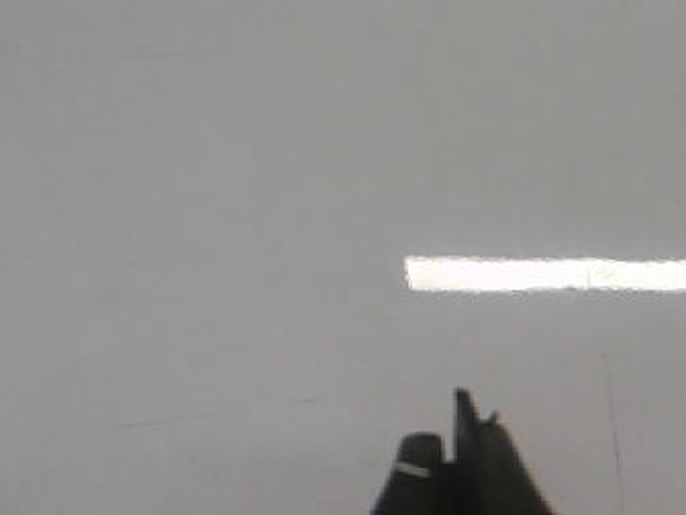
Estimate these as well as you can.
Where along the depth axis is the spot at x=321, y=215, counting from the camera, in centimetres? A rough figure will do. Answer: ~38 cm
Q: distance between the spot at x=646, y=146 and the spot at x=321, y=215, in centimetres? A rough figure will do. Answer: ~12 cm
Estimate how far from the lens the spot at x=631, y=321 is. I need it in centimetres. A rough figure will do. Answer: ~36 cm
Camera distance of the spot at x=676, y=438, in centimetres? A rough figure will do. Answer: ~35 cm
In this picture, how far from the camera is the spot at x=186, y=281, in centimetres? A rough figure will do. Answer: ~38 cm
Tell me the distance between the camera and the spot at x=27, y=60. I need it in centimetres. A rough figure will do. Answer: ~40 cm
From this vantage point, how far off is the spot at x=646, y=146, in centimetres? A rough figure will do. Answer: ~37 cm
